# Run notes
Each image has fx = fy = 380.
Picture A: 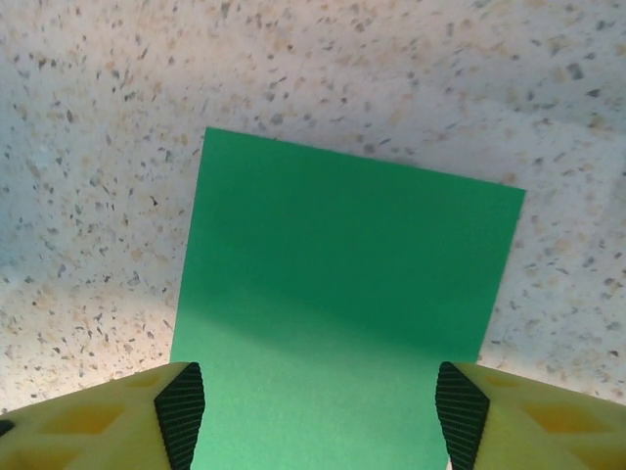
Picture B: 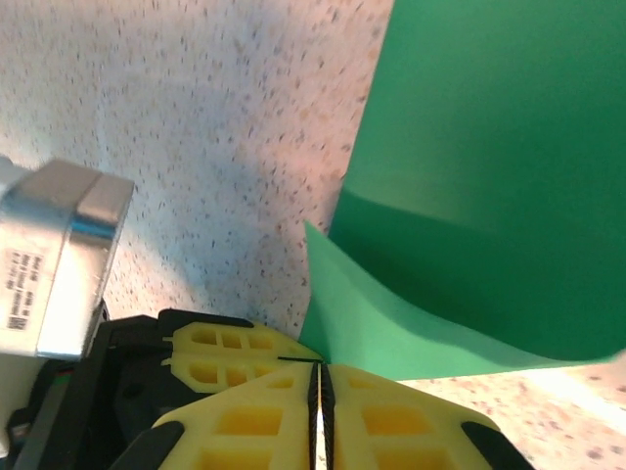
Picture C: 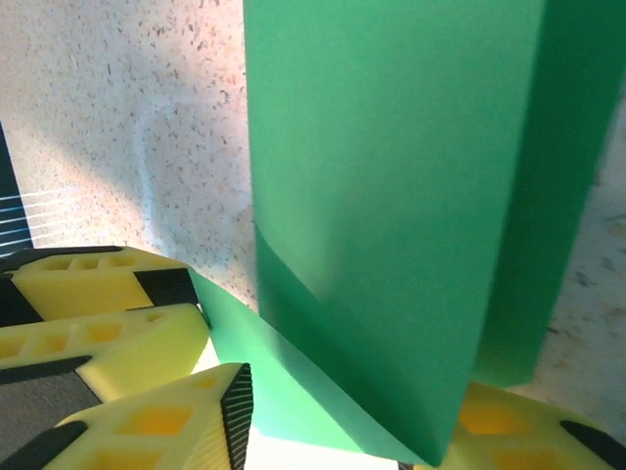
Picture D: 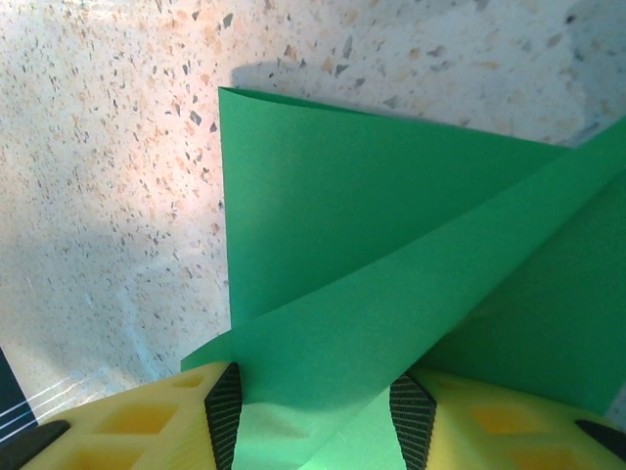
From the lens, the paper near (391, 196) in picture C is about 8 cm away.
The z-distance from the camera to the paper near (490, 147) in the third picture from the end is 11 cm.
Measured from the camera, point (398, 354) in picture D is 8 cm away.
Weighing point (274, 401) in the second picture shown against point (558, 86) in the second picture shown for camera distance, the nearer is point (274, 401) in the second picture shown.
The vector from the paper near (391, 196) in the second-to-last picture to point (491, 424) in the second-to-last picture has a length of 5 cm.
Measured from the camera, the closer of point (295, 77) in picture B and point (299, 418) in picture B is point (299, 418) in picture B.
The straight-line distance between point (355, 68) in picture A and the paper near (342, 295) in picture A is 7 cm.
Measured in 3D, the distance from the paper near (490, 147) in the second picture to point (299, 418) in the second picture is 9 cm.
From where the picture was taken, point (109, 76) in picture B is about 22 cm away.
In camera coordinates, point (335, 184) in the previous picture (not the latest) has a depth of 10 cm.
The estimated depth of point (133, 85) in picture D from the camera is 12 cm.
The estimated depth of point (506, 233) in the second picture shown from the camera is 11 cm.
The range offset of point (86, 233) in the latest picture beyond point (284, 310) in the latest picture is 10 cm.
